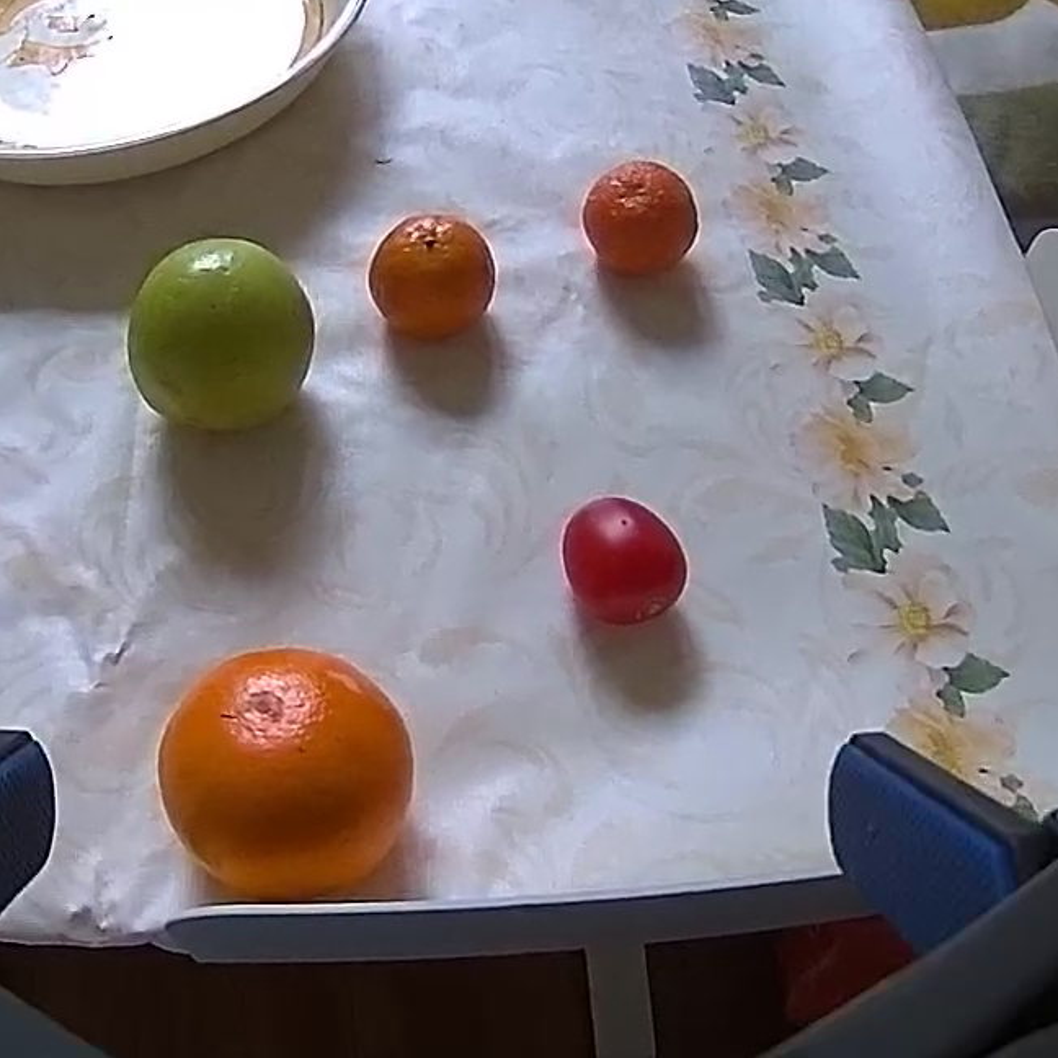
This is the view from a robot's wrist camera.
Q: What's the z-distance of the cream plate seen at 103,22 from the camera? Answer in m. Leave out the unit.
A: 0.447
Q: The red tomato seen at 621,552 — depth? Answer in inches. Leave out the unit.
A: 11.9
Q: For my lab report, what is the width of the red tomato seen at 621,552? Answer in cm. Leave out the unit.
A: 2.9
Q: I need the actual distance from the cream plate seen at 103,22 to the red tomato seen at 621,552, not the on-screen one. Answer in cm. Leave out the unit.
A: 30.0
